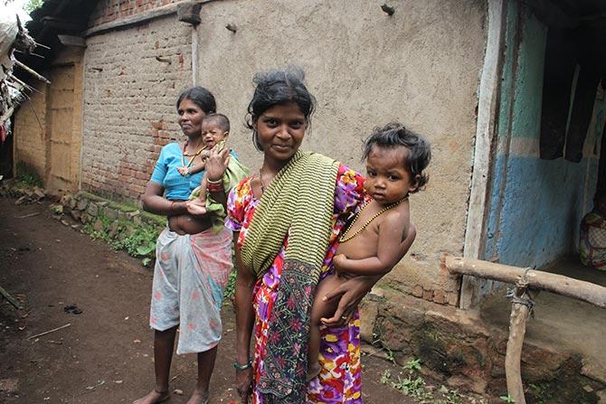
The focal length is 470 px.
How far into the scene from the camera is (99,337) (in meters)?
3.91

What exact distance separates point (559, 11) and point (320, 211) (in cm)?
302

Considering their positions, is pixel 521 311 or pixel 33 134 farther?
pixel 33 134

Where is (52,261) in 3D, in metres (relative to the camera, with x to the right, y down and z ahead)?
(-3.08, 0.74, 5.80)

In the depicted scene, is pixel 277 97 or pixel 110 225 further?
pixel 110 225

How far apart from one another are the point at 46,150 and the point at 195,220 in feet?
25.6

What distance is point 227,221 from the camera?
182 centimetres

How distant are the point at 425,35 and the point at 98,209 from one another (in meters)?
5.54

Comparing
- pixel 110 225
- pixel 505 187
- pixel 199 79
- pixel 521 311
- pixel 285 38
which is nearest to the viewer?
pixel 521 311

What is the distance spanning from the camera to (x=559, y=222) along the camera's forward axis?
4.48 meters

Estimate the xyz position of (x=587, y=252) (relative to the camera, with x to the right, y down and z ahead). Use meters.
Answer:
(2.67, 0.48, 4.42)

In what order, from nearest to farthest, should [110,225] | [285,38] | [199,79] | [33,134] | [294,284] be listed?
[294,284]
[285,38]
[199,79]
[110,225]
[33,134]

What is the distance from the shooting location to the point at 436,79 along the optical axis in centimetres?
336

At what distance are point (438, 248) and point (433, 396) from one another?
3.35ft

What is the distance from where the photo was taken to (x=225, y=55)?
5.11 m

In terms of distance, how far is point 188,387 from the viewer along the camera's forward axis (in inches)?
126

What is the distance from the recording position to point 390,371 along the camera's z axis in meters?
3.47

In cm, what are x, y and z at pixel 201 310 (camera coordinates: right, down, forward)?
(-58, 61, 266)

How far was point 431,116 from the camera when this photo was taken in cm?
339

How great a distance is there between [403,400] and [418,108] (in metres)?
2.05

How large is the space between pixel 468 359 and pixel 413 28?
239cm

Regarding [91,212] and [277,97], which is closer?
[277,97]

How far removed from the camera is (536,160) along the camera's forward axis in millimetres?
3740
